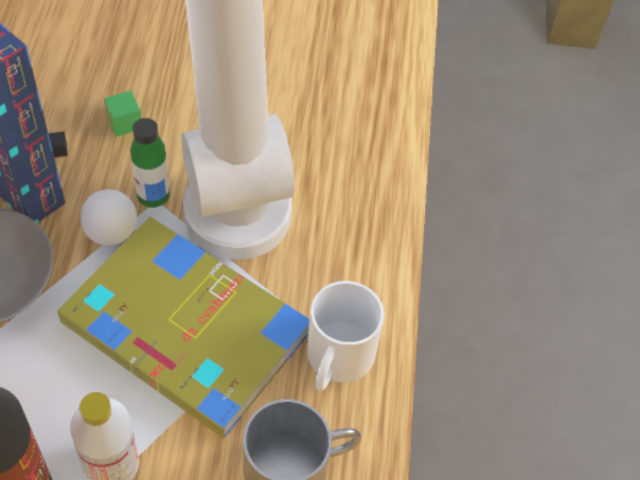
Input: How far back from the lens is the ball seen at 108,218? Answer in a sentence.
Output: The distance between the lens and the ball seen at 108,218 is 1.22 m.
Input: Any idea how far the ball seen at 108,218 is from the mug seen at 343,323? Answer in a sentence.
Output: The straight-line distance between the ball seen at 108,218 and the mug seen at 343,323 is 0.31 m.
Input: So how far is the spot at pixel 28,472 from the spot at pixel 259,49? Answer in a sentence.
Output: The direct distance between the spot at pixel 28,472 and the spot at pixel 259,49 works out to 0.48 m.
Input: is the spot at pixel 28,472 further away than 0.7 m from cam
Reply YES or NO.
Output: YES
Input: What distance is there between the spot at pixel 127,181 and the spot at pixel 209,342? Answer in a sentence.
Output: Measured point to point, the spot at pixel 127,181 and the spot at pixel 209,342 are 0.27 m apart.
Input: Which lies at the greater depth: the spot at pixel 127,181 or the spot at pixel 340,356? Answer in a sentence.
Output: Between the spot at pixel 340,356 and the spot at pixel 127,181, the one that lies farther from the camera is the spot at pixel 127,181.
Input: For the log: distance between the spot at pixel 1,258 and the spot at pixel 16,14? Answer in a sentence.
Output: The spot at pixel 1,258 and the spot at pixel 16,14 are 0.43 m apart.
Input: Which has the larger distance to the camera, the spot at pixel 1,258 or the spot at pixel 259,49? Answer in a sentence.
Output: Seen from the camera, of the spot at pixel 1,258 and the spot at pixel 259,49 the further one is the spot at pixel 1,258.
